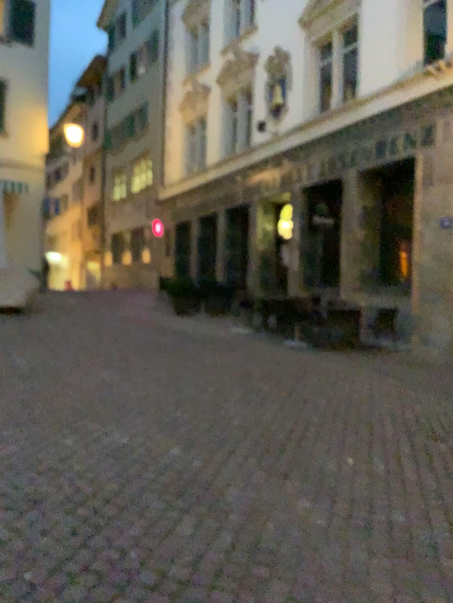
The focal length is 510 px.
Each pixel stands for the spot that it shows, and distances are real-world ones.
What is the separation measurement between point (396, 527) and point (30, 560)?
1841 mm

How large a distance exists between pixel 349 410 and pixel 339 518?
223cm

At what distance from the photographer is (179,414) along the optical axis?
170 inches

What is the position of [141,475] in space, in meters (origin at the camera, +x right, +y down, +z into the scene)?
(-0.51, 1.10, 3.10)

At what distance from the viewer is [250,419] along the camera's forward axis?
4398 millimetres

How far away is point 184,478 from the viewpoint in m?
3.13

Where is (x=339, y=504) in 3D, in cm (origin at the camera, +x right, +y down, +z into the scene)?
(66, 121, 295)

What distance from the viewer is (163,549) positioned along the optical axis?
2.36 metres

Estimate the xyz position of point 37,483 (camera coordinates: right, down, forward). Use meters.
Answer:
(-1.06, 1.06, 2.88)

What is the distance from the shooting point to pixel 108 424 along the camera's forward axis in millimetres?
3928

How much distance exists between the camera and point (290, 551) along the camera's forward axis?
7.98 feet

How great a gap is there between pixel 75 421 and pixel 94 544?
1.65 meters

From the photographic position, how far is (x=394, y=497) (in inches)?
122

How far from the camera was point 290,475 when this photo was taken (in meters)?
3.31

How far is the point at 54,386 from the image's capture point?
4750mm
